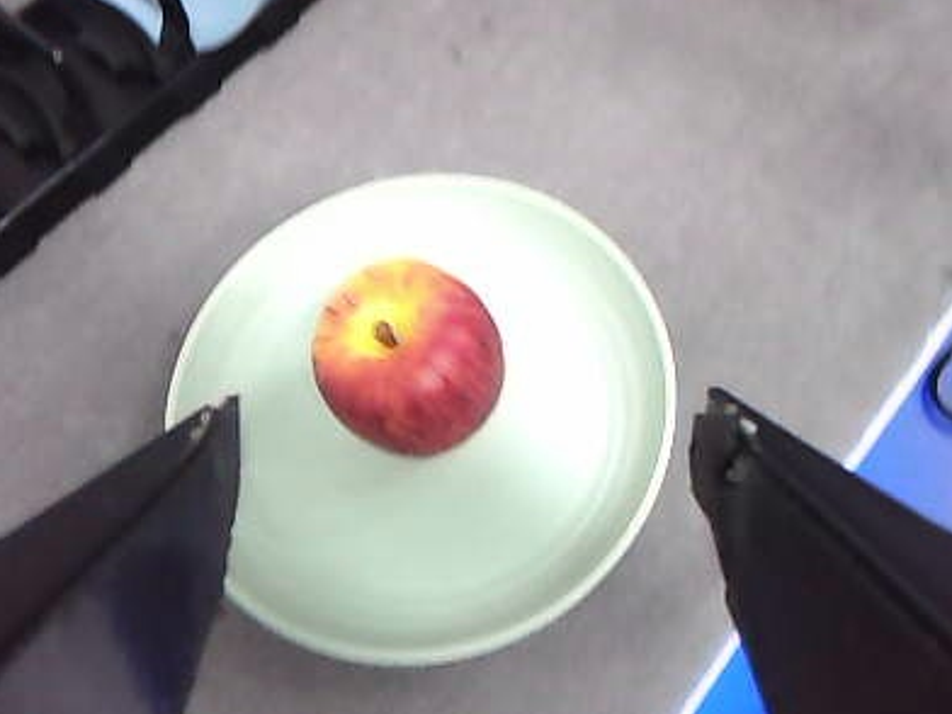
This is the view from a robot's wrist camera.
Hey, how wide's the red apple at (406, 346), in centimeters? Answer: I'd put it at 7.7 centimeters.
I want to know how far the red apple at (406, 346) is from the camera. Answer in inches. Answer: The red apple at (406, 346) sits about 16.6 inches away.
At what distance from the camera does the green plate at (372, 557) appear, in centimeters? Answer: It's 42.5 centimeters away.
